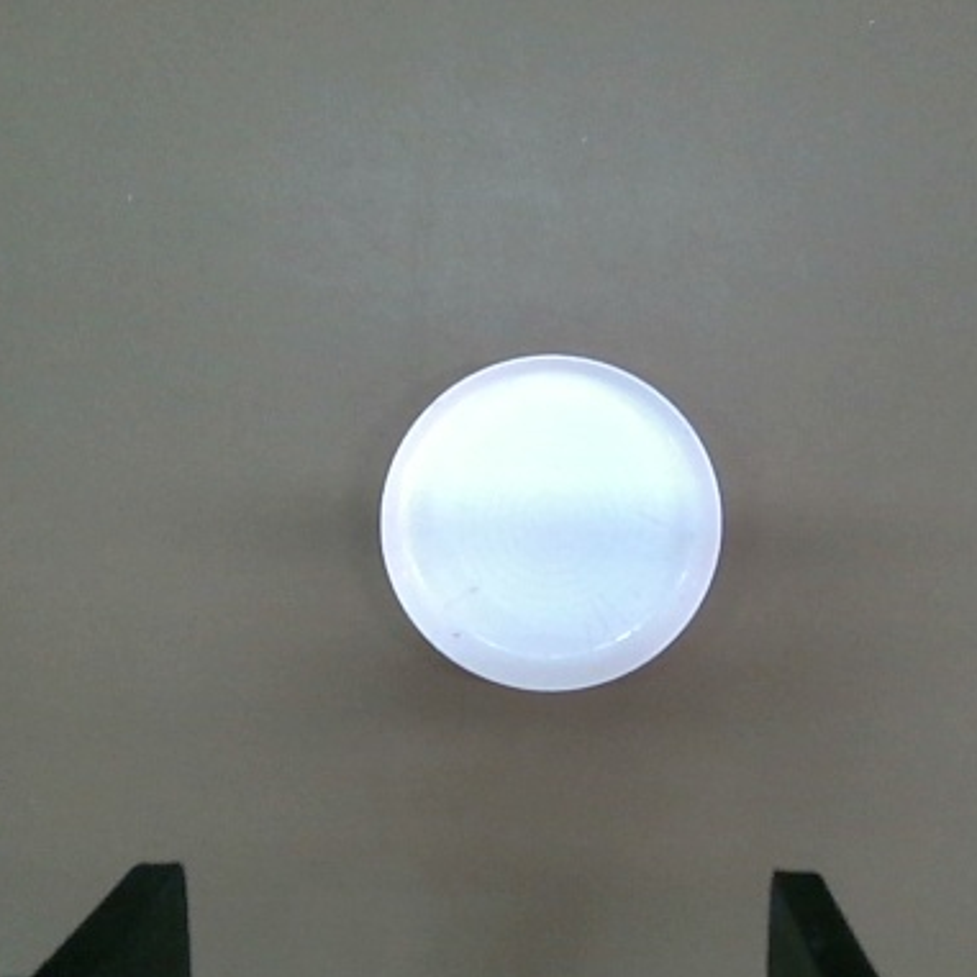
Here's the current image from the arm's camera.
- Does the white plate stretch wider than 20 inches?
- no
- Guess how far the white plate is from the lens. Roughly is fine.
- 21 inches from the camera.
